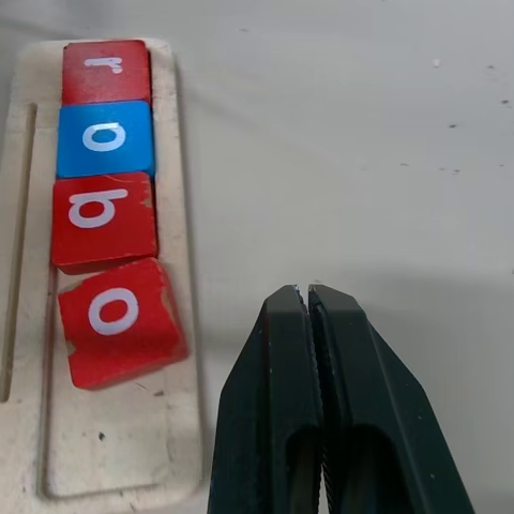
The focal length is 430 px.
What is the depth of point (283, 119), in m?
0.170
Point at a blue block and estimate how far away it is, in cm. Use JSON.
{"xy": [104, 138], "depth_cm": 14.6}
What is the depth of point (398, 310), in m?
0.139
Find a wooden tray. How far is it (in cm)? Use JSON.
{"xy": [55, 449], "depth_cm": 11.3}
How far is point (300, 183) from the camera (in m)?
0.158
